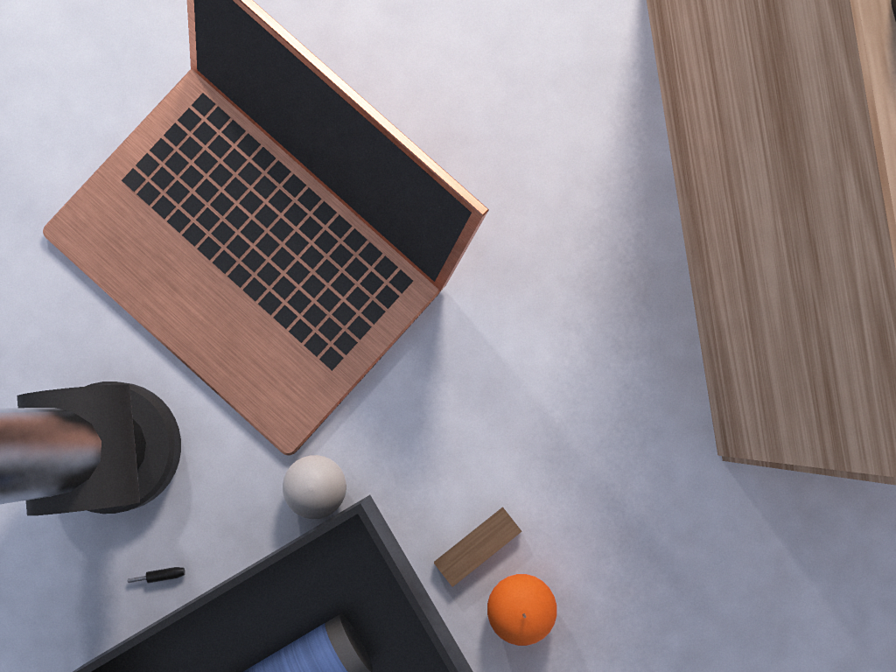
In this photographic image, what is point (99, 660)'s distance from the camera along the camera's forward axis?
0.971 meters

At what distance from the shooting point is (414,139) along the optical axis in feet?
3.684

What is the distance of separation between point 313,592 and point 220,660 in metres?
0.104

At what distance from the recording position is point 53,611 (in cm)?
109.2

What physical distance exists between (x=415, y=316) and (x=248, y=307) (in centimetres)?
15.3

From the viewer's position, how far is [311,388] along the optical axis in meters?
1.094

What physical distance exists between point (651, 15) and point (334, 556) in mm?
580

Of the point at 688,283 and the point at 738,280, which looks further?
the point at 688,283

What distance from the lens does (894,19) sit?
2.068 ft

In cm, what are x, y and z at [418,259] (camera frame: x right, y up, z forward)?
(-2.6, 6.9, 107.8)

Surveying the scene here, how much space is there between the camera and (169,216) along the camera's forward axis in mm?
1106

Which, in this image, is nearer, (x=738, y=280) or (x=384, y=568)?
(x=738, y=280)

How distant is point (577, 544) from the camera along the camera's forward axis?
3.595ft

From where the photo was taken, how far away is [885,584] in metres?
1.093

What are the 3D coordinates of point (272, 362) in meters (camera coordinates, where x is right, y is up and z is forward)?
(-0.160, -0.024, 1.096)

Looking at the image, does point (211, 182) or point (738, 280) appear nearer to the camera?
point (738, 280)

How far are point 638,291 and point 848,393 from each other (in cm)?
40.4
